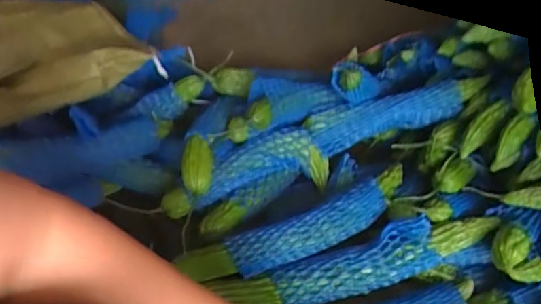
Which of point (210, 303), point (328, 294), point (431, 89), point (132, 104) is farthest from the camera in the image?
point (132, 104)

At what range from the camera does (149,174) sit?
75.2 centimetres

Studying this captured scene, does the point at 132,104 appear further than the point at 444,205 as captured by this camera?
Yes

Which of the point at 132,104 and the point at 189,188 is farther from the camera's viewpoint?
the point at 132,104

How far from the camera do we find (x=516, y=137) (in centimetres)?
61.6

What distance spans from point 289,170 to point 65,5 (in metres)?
0.554

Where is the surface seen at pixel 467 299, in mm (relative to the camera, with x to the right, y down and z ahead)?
(259, 194, 617)

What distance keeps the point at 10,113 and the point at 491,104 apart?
711 millimetres

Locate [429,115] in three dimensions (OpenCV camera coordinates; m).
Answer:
(0.245, -0.057, 0.720)

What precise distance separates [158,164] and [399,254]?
0.392m

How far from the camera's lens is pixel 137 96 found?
2.775ft

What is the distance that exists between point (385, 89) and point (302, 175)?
0.674 ft

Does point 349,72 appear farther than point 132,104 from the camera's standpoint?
No

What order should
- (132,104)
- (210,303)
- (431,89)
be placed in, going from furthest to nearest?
(132,104) → (431,89) → (210,303)

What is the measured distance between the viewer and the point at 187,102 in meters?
0.815

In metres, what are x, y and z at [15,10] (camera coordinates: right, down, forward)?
(-0.429, -0.239, 0.790)

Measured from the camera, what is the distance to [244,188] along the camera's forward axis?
27.63 inches

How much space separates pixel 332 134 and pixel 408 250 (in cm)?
21.4

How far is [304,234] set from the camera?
636 millimetres

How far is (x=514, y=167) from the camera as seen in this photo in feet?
2.113

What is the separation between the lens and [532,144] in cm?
61.6

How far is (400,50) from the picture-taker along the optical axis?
0.831m

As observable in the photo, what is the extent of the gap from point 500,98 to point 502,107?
15 mm
